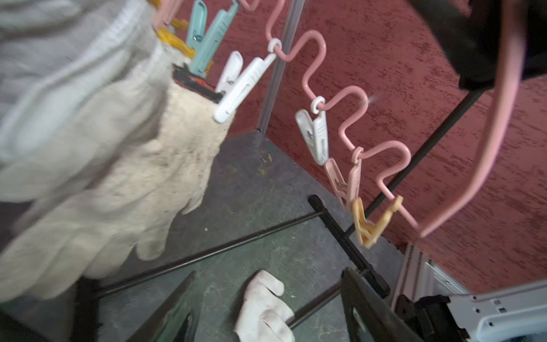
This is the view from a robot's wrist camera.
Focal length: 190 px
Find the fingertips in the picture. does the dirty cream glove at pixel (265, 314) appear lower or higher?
lower

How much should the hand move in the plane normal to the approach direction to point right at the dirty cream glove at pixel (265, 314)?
left 1.2 cm, then down 30.6 cm

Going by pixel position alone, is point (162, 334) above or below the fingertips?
below

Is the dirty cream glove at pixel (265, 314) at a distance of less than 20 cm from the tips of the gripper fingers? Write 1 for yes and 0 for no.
0

